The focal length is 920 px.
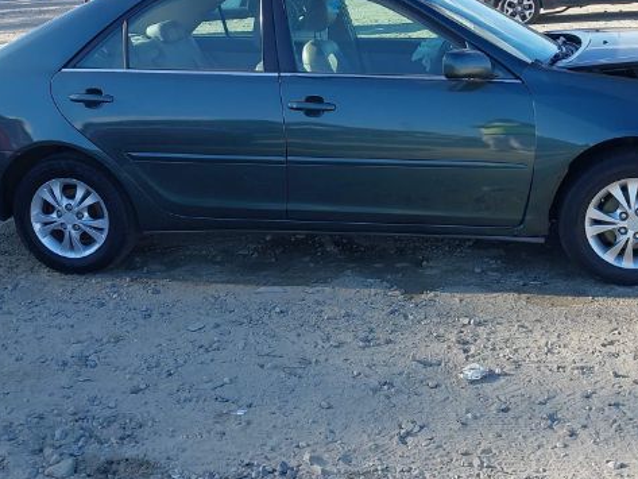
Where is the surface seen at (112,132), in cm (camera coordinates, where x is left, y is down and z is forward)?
(112, -58, 496)

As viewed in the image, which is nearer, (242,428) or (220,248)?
(242,428)

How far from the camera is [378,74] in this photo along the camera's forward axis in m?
4.71

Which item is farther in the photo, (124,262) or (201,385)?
(124,262)

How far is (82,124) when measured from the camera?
196 inches

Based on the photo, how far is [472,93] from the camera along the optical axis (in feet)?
14.9

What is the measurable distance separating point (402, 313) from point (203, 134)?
1420 millimetres

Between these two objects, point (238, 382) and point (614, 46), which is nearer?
point (238, 382)

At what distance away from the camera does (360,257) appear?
5.33m

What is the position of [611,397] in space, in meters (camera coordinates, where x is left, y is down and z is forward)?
(-1.17, 0.63, 3.68)

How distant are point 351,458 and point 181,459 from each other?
2.07 ft

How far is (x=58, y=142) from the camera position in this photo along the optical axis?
503 cm

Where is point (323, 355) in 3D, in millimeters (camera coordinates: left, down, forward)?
(-19, 520, 4180)

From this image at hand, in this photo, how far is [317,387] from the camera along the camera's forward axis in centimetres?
390

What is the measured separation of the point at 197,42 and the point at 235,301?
1427mm

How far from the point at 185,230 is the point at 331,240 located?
0.94 m

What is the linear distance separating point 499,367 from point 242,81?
201cm

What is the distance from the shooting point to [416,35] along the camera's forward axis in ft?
15.7

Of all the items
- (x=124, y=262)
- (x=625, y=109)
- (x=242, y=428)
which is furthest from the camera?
(x=124, y=262)

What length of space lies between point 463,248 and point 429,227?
0.64 m

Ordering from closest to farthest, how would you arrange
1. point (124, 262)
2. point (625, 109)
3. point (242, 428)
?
point (242, 428)
point (625, 109)
point (124, 262)

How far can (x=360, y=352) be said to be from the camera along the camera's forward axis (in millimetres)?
4175

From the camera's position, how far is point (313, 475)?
10.8 ft
